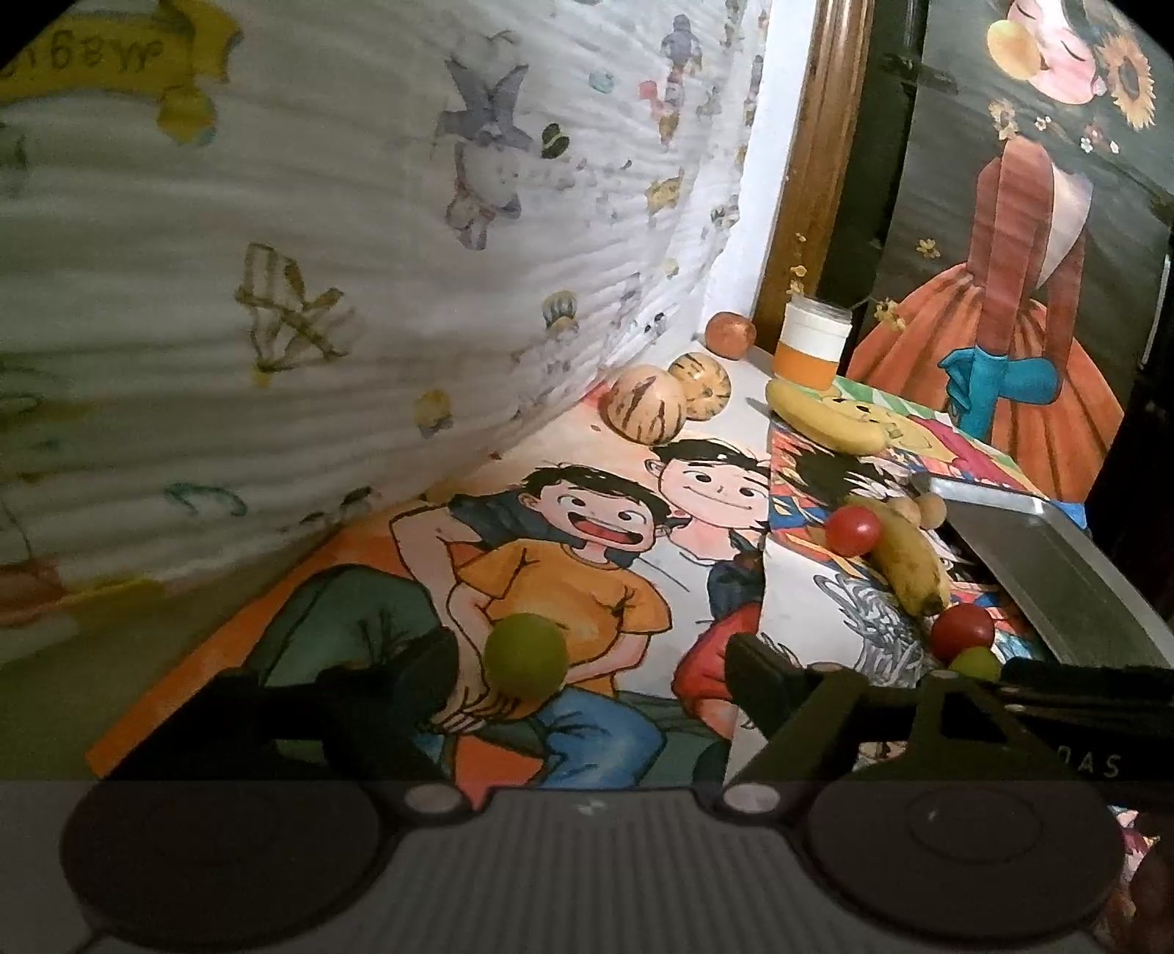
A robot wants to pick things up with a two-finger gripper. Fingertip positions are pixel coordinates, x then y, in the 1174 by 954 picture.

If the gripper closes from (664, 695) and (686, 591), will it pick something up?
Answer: No

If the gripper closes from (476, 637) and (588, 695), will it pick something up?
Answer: Yes

